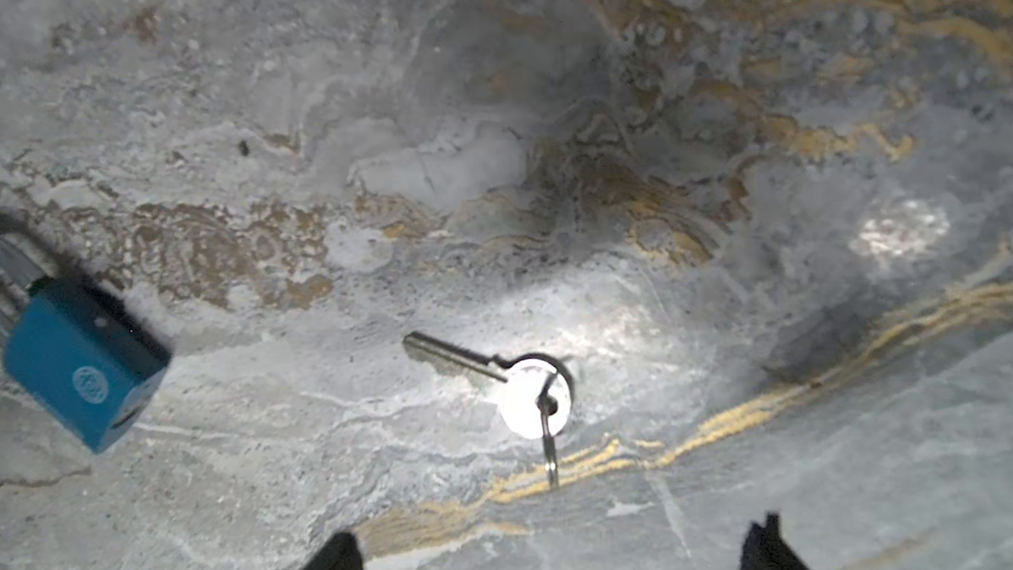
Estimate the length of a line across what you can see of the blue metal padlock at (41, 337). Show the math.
Real size ~ 3.2 cm
Endpoints: (11, 374), (84, 287)
Size in pixels = sqrt((84 - 11)**2 + (374 - 287)**2) = 114 px
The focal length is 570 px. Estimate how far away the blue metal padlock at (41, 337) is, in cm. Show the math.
Distance = focal length * real size / size in pixels = 570 * 3.2 / 114 = 16.0 cm
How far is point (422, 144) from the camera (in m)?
0.120
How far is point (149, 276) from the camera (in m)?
0.152
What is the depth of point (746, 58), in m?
0.100
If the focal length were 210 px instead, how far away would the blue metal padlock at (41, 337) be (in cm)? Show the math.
Distance = focal length * real size / size in pixels = 210 * 3.2 / 114 = 5.9 cm
